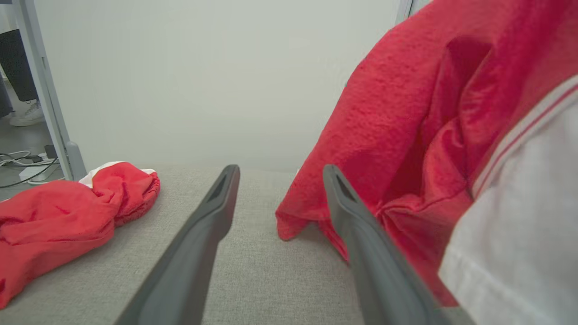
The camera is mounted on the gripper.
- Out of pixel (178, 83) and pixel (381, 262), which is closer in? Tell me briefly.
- Should be pixel (381, 262).
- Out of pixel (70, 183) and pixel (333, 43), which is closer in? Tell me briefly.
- Should be pixel (70, 183).
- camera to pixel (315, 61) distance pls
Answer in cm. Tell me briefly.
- The camera is 60.3 centimetres from pixel (315, 61).
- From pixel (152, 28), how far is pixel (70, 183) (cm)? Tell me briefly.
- The distance is about 49.6 centimetres.
